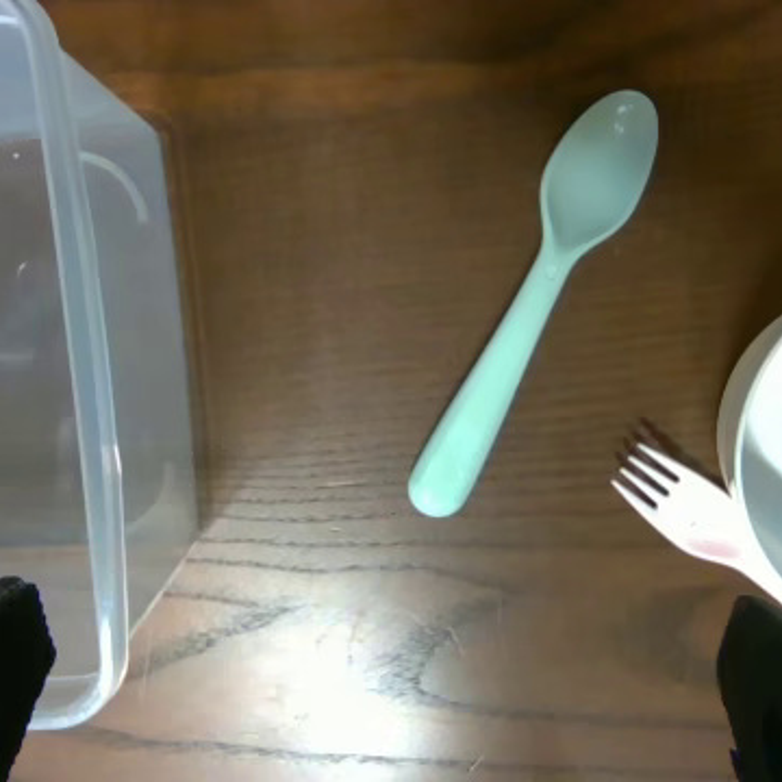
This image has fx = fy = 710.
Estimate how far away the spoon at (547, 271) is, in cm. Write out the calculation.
True span ≈ 16.3 cm
Edge pixels: (426, 514), (638, 91)
Apparent span = √((638 − 426)² + (514 − 91)²) = 473 px
Depth = focal length × true span / apparent span = 710 × 16.3 / 473 = 24.5 cm
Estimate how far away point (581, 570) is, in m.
0.263
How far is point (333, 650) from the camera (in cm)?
27.6
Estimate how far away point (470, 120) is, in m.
0.247
